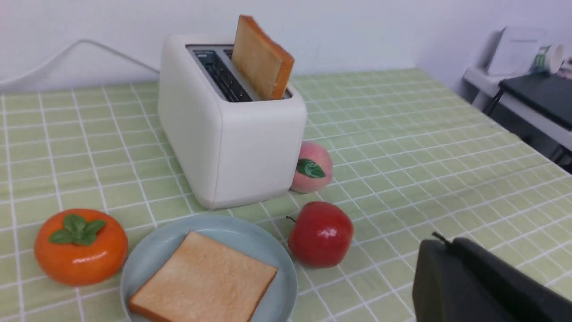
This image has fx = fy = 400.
**is the point at (299, 272) further away than 8 in from cam
A. No
B. Yes**
B

**How far away does the point at (482, 300) sit from the point where this was shot?
A. 2.2 in
B. 1.4 in
C. 3.4 in
D. 0.9 in**
C

**What depth does the camera see the point at (543, 294) at?
A. 2.1 in
B. 3.4 in**
B

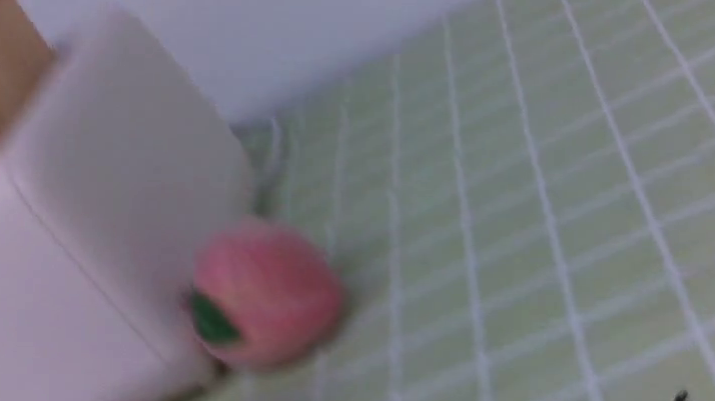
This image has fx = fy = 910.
**is the point at (267, 371) further away than 11 in from cam
A. No
B. Yes**
B

**How far away does the point at (337, 248) sit from the point where this was shot?
A. 38.9 in
B. 22.3 in**
B

**What depth does the camera see the point at (252, 122) at?
A. 33.0 in
B. 7.6 in
C. 3.6 in
D. 15.8 in**
A

